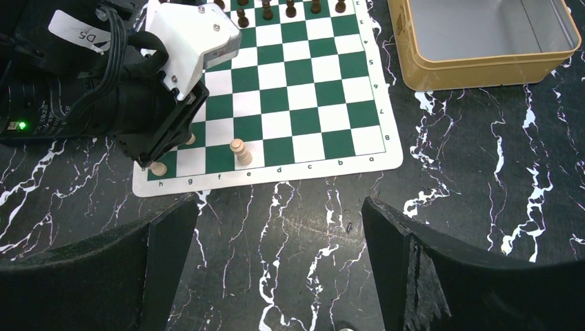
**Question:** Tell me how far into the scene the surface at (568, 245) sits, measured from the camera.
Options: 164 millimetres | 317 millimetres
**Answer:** 317 millimetres

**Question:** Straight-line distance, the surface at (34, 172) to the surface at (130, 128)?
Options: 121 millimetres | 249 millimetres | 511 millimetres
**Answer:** 249 millimetres

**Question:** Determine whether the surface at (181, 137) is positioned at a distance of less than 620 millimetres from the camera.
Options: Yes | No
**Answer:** Yes

